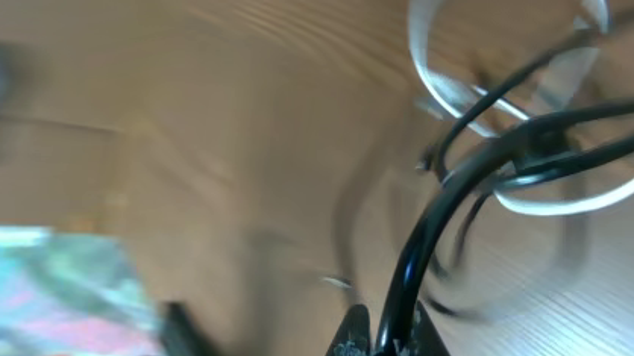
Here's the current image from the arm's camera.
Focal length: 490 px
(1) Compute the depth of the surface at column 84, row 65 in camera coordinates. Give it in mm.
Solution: Approximately 894 millimetres.
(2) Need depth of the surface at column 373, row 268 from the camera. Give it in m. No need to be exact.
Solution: Approximately 0.43 metres.
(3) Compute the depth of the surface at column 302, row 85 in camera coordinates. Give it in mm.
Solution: Approximately 545 millimetres.
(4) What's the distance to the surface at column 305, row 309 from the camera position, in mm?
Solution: Approximately 503 millimetres.
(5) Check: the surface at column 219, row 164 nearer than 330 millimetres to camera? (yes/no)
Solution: No.
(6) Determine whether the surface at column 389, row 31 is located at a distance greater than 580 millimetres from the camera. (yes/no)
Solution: No.
